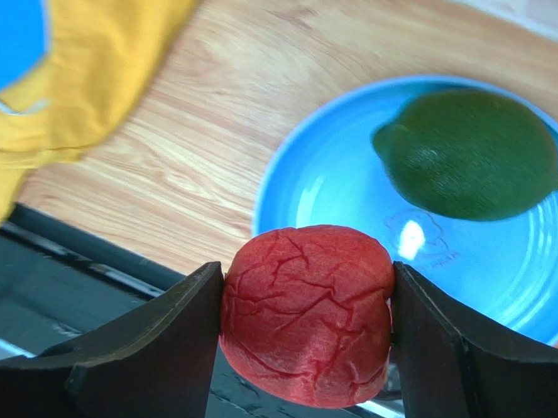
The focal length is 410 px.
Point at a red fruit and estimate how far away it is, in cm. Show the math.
Position in the image: (305, 316)
Edges: (300, 403), (312, 226)
Size in pixels = sqrt((312 - 300)^2 + (403 - 226)^2) = 177 px
Physical size ≈ 5.7 cm
Depth = focal length * physical size / size in pixels = 410 * 5.7 / 177 = 13.2 cm
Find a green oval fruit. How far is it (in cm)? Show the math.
Position in the image: (464, 148)
Edges: (437, 92), (502, 218)
Size in pixels = sqrt((502 - 437)^2 + (218 - 92)^2) = 142 px
Physical size ≈ 6.7 cm
Depth = focal length * physical size / size in pixels = 410 * 6.7 / 142 = 19.3 cm
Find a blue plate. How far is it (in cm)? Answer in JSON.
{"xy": [518, 265], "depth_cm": 25.0}
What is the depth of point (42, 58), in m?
0.269
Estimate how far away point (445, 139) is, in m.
0.181
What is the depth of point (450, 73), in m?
0.226
